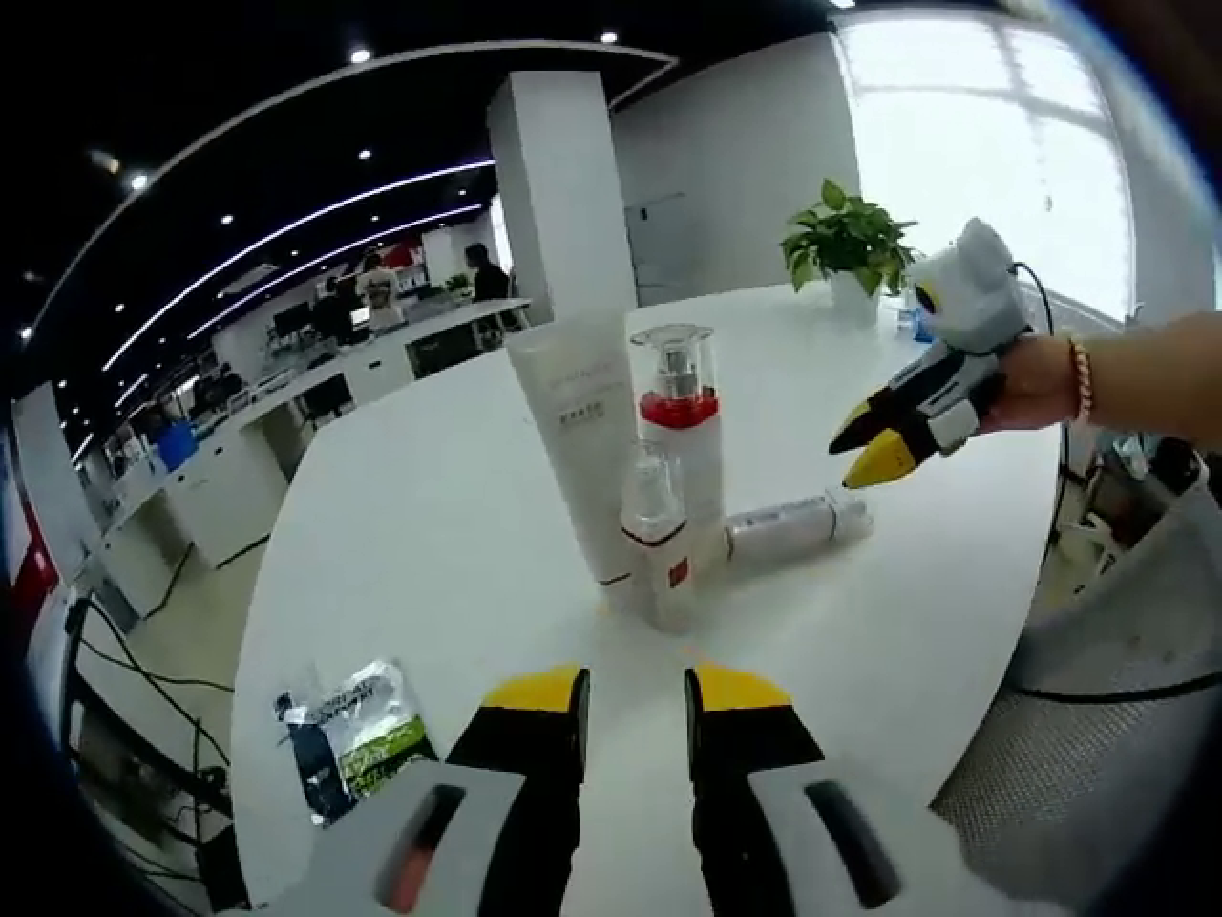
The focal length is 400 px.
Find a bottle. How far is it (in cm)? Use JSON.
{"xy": [655, 530], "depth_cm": 19.4}
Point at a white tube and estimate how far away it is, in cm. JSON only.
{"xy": [569, 363], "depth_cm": 17.7}
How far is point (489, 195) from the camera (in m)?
4.328
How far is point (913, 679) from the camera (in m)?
0.175
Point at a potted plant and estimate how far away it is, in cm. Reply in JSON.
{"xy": [846, 243], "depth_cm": 75.7}
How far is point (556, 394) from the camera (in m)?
0.178
